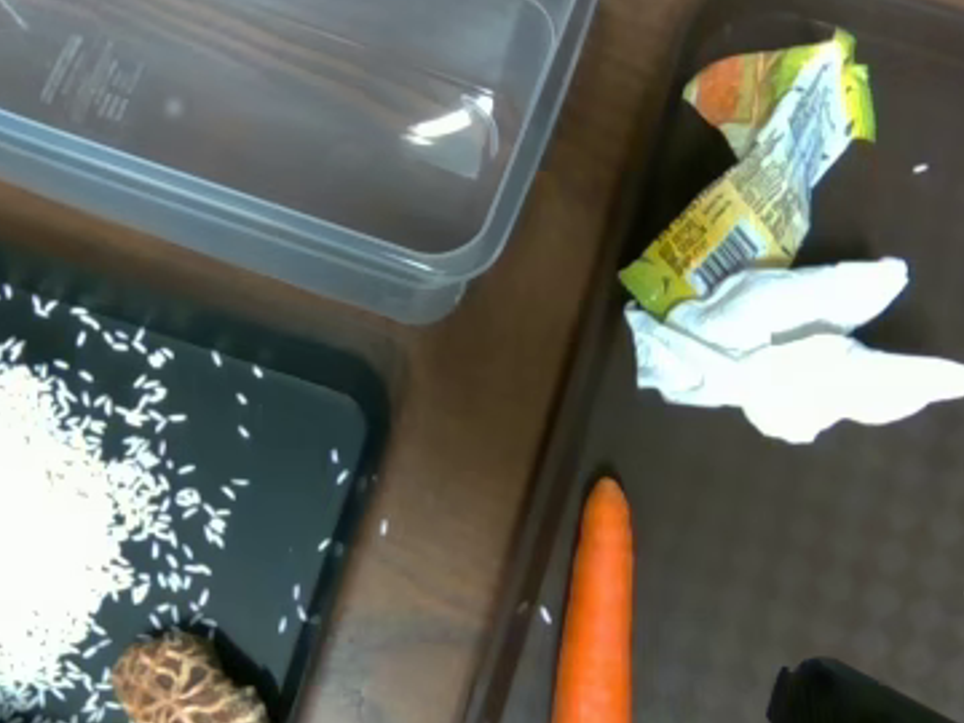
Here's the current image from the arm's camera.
Prompt: After a left-right mirror of this image, would the part of the black tray located at <820, 547> sit in the right or left half?
Response: left

Prompt: If the left and right halves of the photo were swapped, would the part of the black tray located at <820, 547> end up in the left half?
Response: yes

Prompt: If a box is put right beside the white tissue located at <753, 352> on its right-hand side in the picture, is it horizontally closer to the carrot located at <593, 678> than the white tissue located at <753, 352> is?
Response: no

Prompt: Which is safer from a crop that removes the top part of the photo, the white tissue located at <753, 352> or the carrot located at <593, 678>?
Response: the carrot

Prompt: Would a hand coming straight in from the right edge of the frame pass the carrot located at <593, 678>'s horizontal position before reaching the white tissue located at <753, 352>'s?
Response: no

